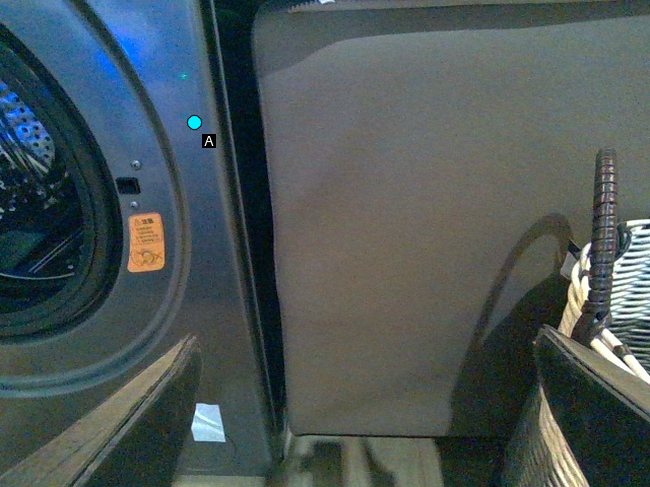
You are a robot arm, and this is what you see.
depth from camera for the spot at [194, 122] ~321 mm.
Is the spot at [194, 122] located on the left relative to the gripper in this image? Yes.
